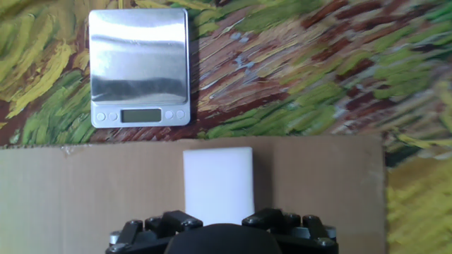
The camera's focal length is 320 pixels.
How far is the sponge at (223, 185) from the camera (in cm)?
31.5
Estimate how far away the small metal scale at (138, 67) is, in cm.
33.6
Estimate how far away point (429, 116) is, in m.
0.35
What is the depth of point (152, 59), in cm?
33.8
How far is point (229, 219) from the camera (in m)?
0.31
